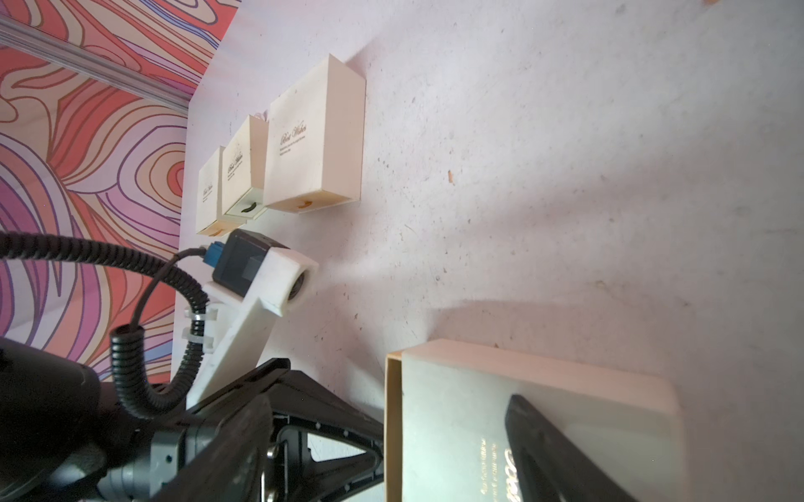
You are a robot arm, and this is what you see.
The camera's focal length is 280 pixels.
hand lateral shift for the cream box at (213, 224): 9.1 inches left
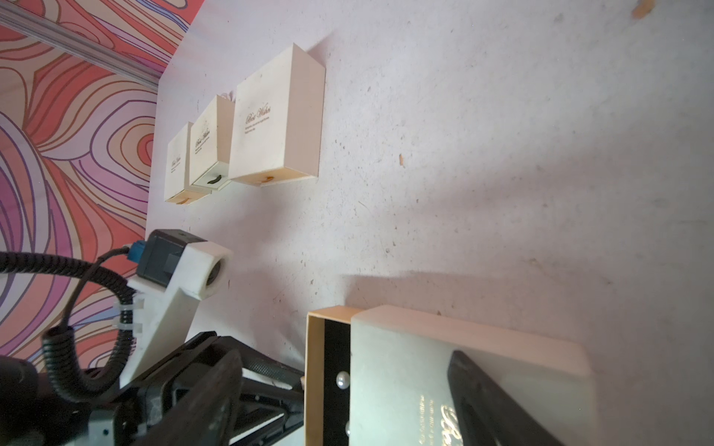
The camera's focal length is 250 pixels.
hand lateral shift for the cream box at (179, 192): 9.3 inches left
